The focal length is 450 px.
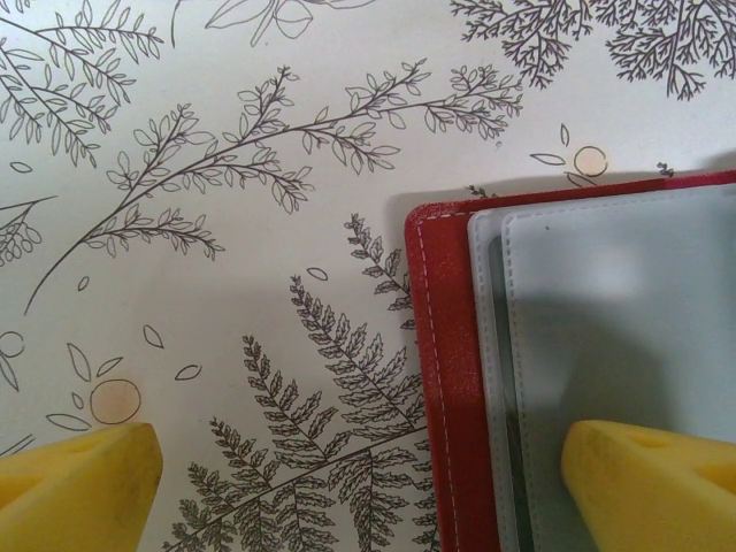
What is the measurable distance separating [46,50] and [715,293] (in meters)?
0.167

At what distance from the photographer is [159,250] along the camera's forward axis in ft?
0.355

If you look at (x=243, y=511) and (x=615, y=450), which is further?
(x=243, y=511)

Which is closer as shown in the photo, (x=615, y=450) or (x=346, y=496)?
(x=615, y=450)

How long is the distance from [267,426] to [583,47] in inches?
4.55

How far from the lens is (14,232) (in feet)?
0.363

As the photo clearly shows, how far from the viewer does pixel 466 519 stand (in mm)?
97

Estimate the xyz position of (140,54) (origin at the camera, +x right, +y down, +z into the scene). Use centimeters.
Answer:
(-5.8, -5.5, 11.1)

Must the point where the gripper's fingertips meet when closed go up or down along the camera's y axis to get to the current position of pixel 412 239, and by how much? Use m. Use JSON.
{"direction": "up", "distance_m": 0.042}

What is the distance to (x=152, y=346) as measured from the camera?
0.107 m

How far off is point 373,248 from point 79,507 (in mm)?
72

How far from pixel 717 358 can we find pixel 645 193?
0.038 metres

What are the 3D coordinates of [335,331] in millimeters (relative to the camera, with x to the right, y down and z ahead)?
(-9, 13, 105)

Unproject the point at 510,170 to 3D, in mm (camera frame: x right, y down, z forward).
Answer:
(32, -25, 104)

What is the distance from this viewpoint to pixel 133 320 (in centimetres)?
10.8

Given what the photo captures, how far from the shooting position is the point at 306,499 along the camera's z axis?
103 mm

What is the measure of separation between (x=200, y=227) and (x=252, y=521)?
71mm

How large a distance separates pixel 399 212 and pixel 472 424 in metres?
0.050

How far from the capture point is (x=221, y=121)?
0.109 m

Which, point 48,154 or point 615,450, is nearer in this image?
point 615,450

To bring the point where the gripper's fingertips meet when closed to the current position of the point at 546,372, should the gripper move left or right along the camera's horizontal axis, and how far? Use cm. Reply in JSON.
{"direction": "right", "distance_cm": 3.5}

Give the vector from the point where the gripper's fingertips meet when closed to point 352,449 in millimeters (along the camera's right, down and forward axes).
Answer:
(-6, 5, 10)

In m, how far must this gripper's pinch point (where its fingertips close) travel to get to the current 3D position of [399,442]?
0.011

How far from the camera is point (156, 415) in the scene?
107 mm

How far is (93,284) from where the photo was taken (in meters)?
0.109
